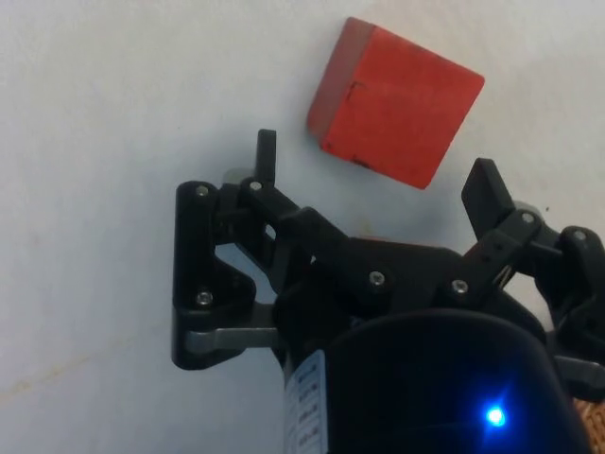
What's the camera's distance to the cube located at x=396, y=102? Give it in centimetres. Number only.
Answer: 21.5
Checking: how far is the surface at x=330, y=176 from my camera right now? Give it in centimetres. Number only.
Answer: 27.9
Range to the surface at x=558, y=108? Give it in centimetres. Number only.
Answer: 27.9
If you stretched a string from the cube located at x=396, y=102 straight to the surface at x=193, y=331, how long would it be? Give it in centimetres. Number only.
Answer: 11.6
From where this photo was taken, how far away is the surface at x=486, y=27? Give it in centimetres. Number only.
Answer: 25.9
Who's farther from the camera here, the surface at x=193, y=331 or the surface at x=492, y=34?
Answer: surface at x=492, y=34
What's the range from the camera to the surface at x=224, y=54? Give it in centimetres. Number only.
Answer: 25.0
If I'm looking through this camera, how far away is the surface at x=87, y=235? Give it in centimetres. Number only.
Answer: 27.6
